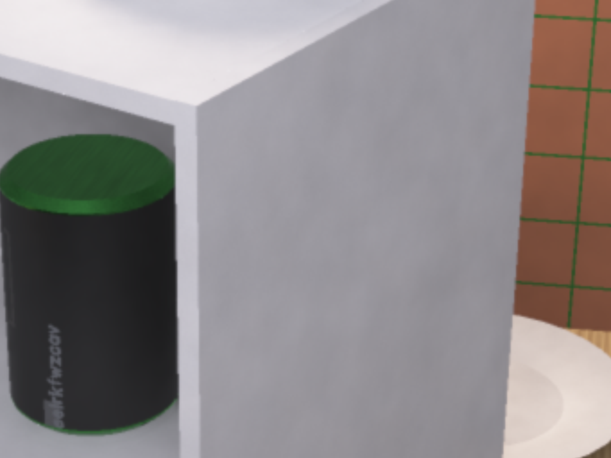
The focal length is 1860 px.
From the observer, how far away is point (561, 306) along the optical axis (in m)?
1.519

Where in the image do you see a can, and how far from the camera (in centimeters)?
(90,283), 74.9 centimeters

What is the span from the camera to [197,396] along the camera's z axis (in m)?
0.572

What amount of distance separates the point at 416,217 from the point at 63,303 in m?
0.164

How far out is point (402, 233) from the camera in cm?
66.4

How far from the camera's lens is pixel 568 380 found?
1.266 metres

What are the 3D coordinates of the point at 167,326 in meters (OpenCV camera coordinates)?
(-0.058, 0.041, 0.780)

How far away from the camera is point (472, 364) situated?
2.458ft

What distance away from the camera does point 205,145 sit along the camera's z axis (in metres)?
0.538

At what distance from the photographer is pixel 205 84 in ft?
1.783

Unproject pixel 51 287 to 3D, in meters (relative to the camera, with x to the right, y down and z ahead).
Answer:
(-0.102, 0.023, 0.752)

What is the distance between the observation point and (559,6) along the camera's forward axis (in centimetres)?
140.6
